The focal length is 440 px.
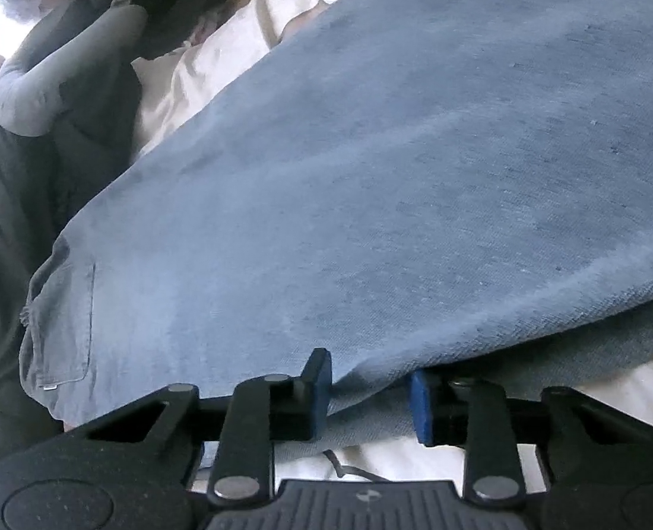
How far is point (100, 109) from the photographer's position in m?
0.428

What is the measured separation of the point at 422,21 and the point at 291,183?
11.4 centimetres

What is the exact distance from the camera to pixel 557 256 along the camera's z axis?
0.129 meters

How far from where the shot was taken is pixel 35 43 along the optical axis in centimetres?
50.0

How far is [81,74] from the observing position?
43.4cm

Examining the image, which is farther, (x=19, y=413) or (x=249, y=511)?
(x=19, y=413)

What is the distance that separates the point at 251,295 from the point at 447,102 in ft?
0.479

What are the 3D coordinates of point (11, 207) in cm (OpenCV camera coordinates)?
(-47.1, -8.1, 51.5)

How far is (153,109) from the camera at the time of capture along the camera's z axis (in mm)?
426

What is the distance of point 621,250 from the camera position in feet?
0.371

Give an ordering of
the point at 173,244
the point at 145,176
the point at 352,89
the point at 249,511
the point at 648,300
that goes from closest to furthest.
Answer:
the point at 249,511, the point at 648,300, the point at 352,89, the point at 173,244, the point at 145,176

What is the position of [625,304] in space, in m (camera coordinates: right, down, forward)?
(0.087, 0.012, 0.104)

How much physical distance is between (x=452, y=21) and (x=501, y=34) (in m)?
0.032

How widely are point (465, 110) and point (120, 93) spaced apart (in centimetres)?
41.3

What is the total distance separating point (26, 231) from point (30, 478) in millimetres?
633

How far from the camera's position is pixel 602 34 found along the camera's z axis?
0.413 feet

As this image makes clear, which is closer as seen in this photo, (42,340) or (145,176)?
(145,176)

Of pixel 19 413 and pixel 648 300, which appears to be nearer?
pixel 648 300

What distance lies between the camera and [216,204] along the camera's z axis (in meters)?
0.295

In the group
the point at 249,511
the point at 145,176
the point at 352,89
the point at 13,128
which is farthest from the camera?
the point at 13,128

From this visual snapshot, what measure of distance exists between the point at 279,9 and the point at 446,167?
246mm

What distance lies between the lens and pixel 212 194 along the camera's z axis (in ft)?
0.986

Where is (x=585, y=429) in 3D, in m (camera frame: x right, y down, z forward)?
(0.046, 0.031, 0.065)
